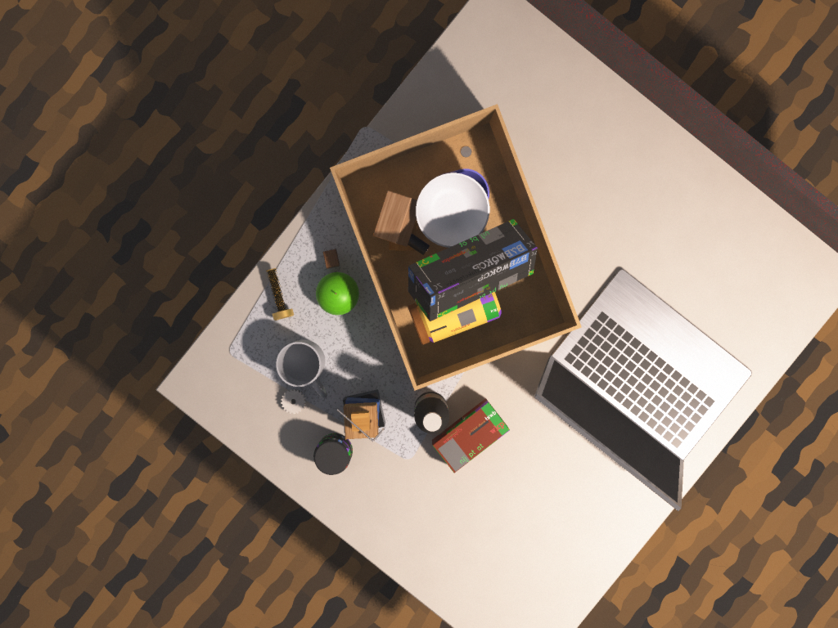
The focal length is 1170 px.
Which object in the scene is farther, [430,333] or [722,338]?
[722,338]

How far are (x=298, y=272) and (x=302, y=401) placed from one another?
235 millimetres

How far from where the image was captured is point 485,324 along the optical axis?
7.008 ft

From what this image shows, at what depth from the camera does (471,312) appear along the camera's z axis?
1973 millimetres

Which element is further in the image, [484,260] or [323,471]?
[323,471]

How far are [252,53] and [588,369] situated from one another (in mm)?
1172

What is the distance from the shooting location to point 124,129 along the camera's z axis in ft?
9.028

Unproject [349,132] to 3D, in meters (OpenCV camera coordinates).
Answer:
(-0.162, -0.425, 2.752)

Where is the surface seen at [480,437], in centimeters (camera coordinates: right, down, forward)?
(10.9, 21.7, 207.0)

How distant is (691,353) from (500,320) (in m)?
0.352

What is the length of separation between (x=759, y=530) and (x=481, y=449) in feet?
3.357

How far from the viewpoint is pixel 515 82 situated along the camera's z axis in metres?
2.132

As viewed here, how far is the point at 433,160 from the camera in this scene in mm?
2130

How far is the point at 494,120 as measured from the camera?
2035 mm

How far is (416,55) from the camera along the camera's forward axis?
108.19 inches

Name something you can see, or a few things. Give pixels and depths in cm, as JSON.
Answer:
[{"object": "jar", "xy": [333, 454], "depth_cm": 204.8}, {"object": "bolt", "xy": [278, 297], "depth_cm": 211.1}]

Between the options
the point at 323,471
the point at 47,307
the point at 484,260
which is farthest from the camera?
the point at 47,307

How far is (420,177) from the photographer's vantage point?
2.130 metres
